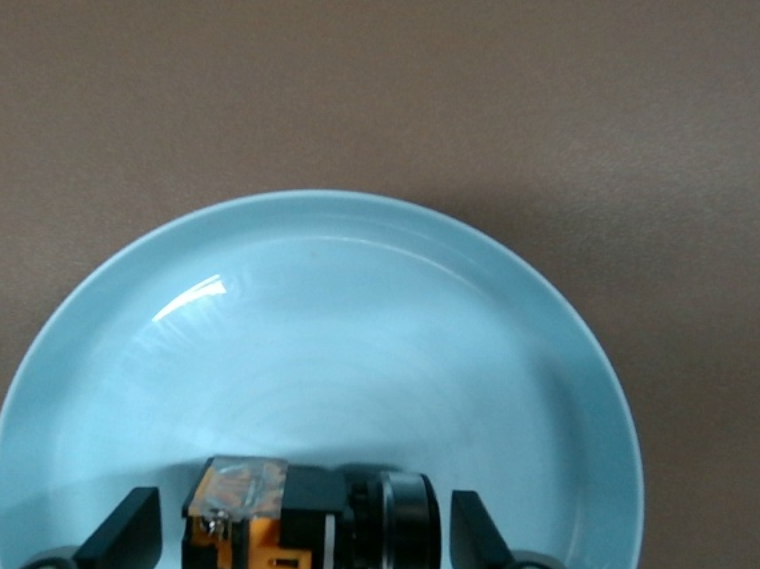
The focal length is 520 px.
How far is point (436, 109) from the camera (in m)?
0.15
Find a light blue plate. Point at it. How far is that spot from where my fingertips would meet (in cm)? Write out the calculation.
Where the fingertips would meet: at (305, 520), depth ~ 16.4 cm
Light blue plate: at (323, 327), depth ~ 15.1 cm
Forward = object depth - fingertip depth = 15.1 - 16.4 = -1.3 cm
Right of the fingertips ~ 0.6 cm
Down from the fingertips ~ -6.2 cm
Straight-line distance = sqrt(forward**2 + right**2 + down**2) = sqrt((-1.3)**2 + 0.6**2 + (-6.2)**2) = 6.4 cm
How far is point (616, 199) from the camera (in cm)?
15.7
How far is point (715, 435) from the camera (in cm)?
16.6
